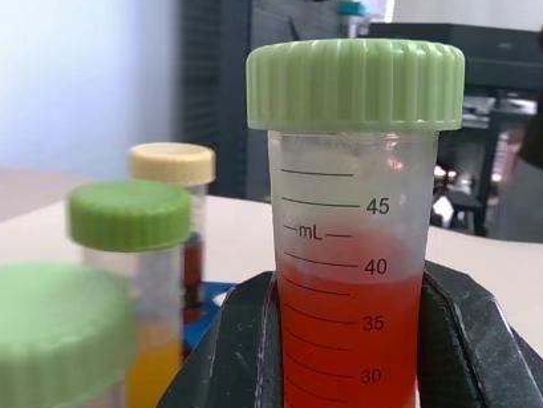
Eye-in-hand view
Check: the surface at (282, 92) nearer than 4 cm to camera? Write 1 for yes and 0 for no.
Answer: 0
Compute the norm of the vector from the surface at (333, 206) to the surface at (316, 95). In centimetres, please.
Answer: They're about 1.6 cm apart.
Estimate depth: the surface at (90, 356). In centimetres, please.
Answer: It's 8.1 cm away.
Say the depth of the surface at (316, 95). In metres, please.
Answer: 0.073 m.
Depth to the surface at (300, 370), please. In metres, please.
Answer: Depth: 0.086 m.
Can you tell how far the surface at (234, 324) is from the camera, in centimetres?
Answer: 7.7 cm from the camera.
